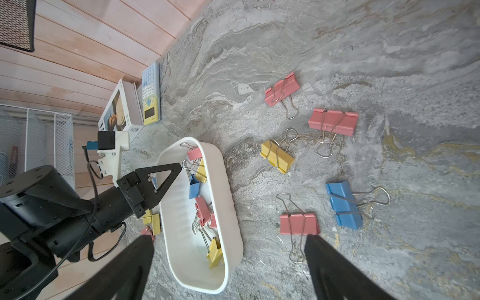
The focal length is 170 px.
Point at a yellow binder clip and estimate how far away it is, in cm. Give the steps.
Location: (280, 159)
Edges: (270, 163), (296, 131)
Size in the image = sqrt((296 - 270)^2 + (163 - 131)^2) = 41 px
True size: about 6.1 cm
Distance from the camera = focal length * true size / size in the image = 170 * 6.1 / 41 = 25.3 cm
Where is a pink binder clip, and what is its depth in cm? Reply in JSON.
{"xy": [285, 86], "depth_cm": 24.4}
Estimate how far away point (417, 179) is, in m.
0.177
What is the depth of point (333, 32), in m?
0.225
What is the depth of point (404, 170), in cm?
18.3
